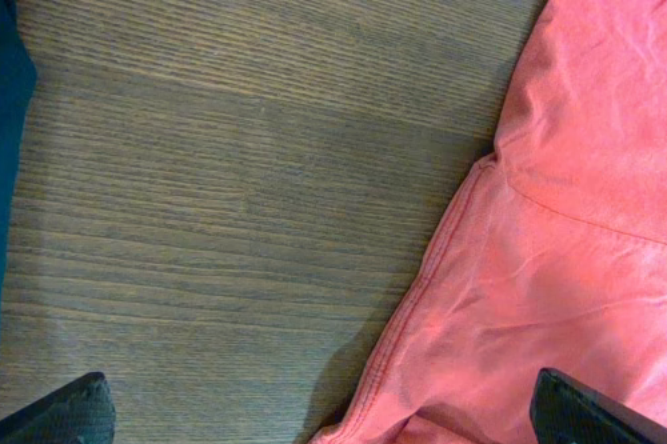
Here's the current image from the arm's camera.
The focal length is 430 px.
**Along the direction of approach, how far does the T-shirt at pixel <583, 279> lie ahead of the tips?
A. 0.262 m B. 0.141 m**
B. 0.141 m

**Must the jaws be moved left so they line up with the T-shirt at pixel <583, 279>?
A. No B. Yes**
A. No

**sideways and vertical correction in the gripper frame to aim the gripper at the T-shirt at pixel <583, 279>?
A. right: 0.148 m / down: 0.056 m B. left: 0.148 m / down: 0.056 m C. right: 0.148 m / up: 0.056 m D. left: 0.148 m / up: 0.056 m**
A. right: 0.148 m / down: 0.056 m

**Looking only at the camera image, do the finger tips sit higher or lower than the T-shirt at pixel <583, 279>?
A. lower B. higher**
A. lower

